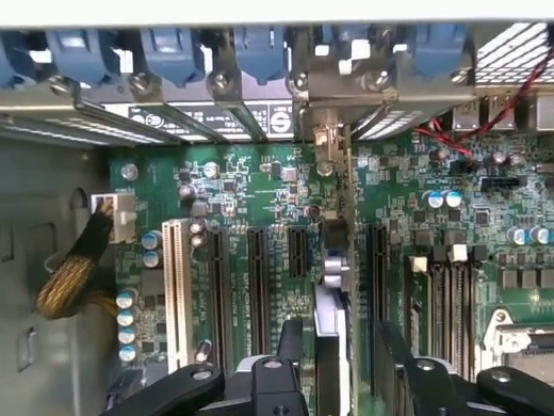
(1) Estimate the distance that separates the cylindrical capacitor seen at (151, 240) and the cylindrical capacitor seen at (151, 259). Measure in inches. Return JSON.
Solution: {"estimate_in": 0.4}
